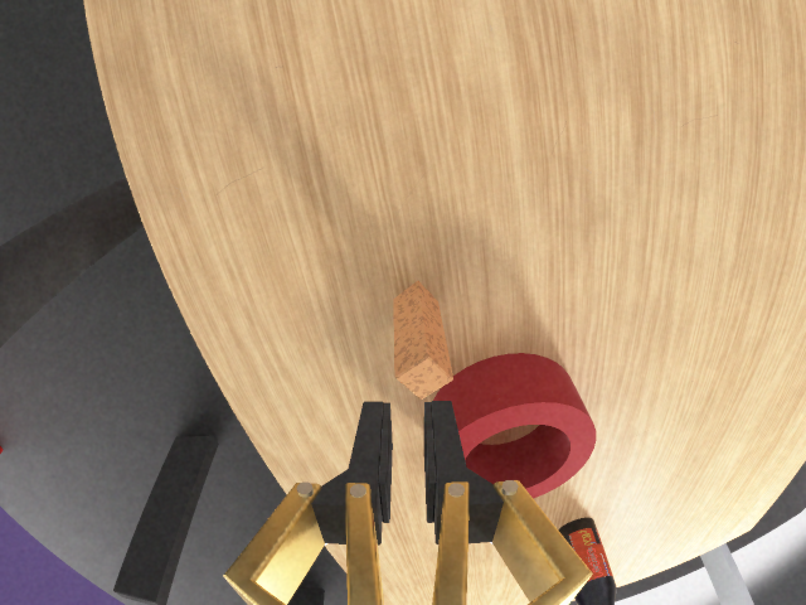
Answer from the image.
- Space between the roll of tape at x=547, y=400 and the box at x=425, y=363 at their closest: 2.1 inches
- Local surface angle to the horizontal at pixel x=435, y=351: 90°
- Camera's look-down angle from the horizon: 60°
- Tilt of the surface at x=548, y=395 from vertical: 0°
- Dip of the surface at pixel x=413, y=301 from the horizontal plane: 90°
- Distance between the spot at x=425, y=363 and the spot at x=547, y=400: 3.8 inches
